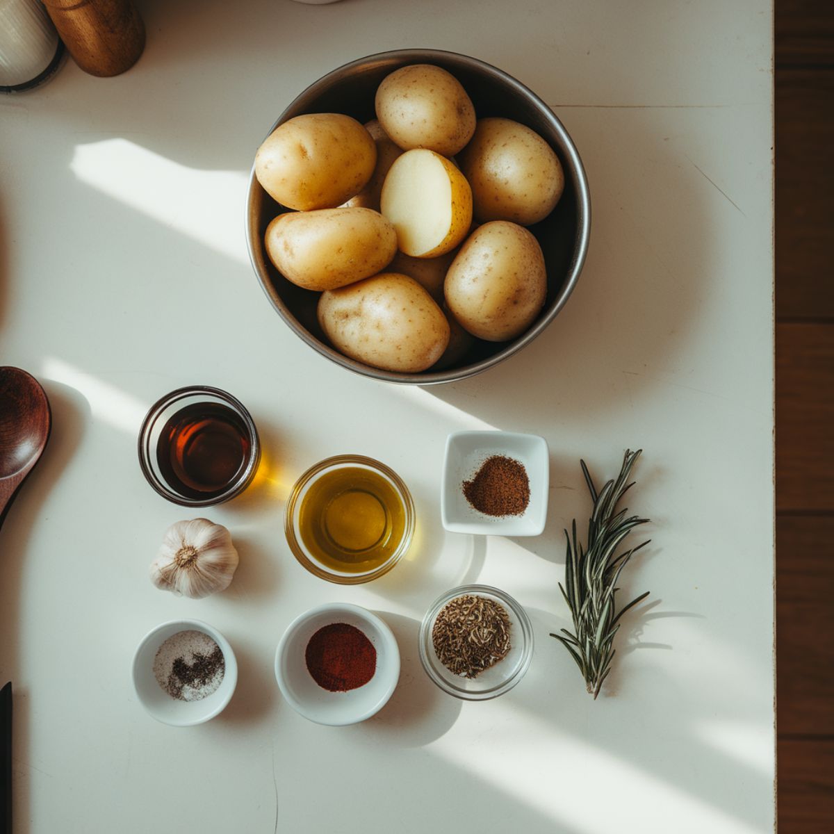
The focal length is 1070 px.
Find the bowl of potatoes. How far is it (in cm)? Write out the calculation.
Location: (418, 217)
Edge pixels: (249, 214), (589, 217)
Size in pixels = sqrt((589 - 249)^2 + (217 - 214)^2) = 340 px
True size: about 21.2 cm
Distance from the camera = focal length * true size / size in pixels = 1070 * 21.2 / 340 = 66.7 cm
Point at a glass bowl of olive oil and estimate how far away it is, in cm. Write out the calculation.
Location: (349, 520)
Edge pixels: (291, 550), (406, 488)
Size in pixels = sqrt((406 - 291)^2 + (550 - 488)^2) = 131 px
True size: about 8.9 cm
Distance from the camera = focal length * true size / size in pixels = 1070 * 8.9 / 131 = 72.7 cm
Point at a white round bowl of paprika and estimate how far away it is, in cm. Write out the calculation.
Location: (337, 664)
Edge pixels: (276, 680), (397, 647)
Size in pixels = sqrt((397 - 276)^2 + (680 - 647)^2) = 125 px
True size: about 8.4 cm
Distance from the camera = focal length * true size / size in pixels = 1070 * 8.4 / 125 = 71.9 cm
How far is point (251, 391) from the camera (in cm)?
73.6
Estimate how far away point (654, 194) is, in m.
0.73
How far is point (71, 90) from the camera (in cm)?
74.4
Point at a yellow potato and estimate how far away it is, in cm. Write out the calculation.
Location: (384, 324)
Edge pixels: (320, 305), (447, 340)
Size in pixels = sqrt((447 - 320)^2 + (340 - 305)^2) = 132 px
True size: about 8.2 cm
Distance from the camera = focal length * true size / size in pixels = 1070 * 8.2 / 132 = 66.5 cm
